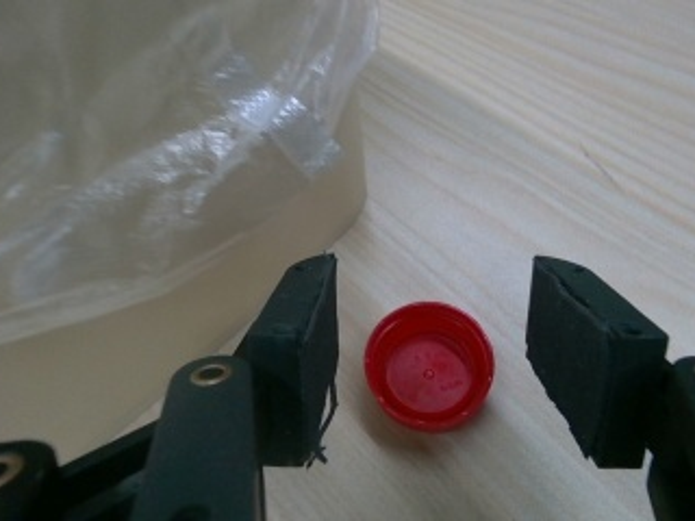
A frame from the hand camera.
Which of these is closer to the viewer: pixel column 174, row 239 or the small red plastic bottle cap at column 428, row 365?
Pixel column 174, row 239.
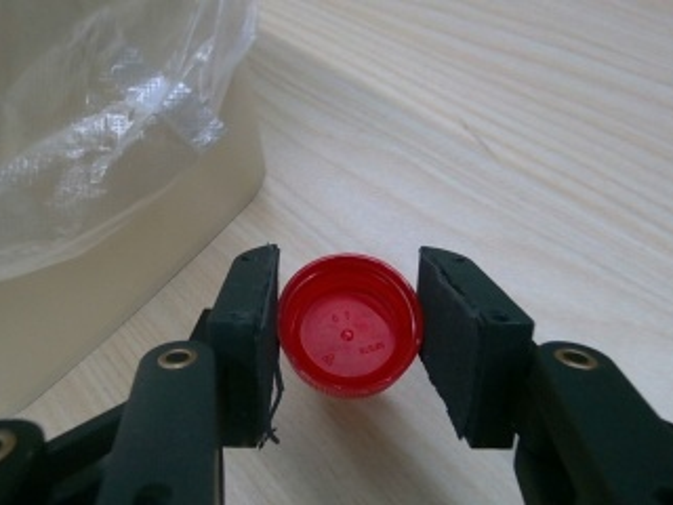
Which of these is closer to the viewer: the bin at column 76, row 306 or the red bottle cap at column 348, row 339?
The red bottle cap.
